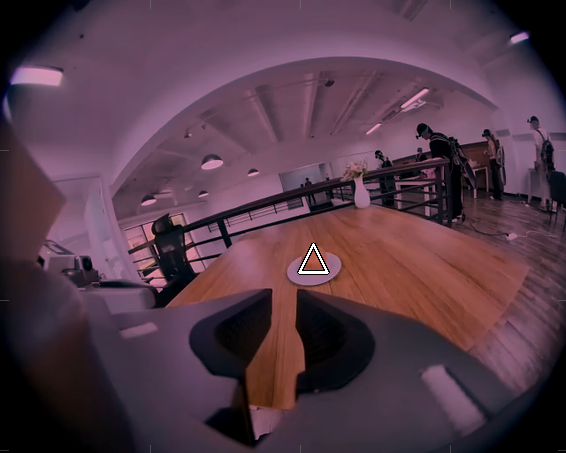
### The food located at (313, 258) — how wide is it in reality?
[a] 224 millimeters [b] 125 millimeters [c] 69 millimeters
c

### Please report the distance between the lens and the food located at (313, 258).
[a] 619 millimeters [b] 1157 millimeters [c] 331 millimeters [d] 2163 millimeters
c

